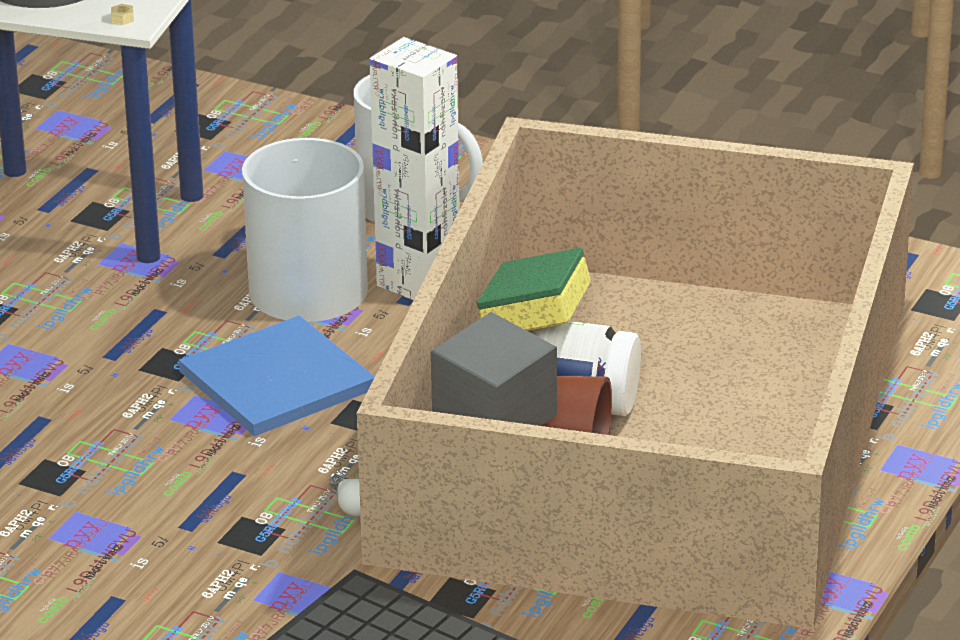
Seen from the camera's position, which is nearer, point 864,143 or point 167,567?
point 167,567

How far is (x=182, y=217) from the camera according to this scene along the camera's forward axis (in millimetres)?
2624

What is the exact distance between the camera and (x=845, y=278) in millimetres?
2491

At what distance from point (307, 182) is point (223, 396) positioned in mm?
213

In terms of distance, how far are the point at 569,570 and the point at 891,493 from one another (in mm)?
247

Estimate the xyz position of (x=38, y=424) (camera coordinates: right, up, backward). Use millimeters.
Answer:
(-309, -73, -2386)

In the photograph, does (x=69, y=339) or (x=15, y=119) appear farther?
(x=15, y=119)

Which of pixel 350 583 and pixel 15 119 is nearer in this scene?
pixel 350 583

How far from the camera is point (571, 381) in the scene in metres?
2.30

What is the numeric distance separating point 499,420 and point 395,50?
1.129ft

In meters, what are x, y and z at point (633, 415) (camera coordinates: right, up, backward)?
(0.107, -0.067, -2.381)

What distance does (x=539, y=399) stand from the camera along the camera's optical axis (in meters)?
2.25

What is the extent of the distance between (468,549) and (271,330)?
0.32m

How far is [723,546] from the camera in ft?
7.09

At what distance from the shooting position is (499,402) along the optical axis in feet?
7.28

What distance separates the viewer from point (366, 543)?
7.325 feet

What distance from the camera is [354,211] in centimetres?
246.9

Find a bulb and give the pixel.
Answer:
(347, 493)

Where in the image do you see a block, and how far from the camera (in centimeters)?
(495,374), 221.7 centimeters
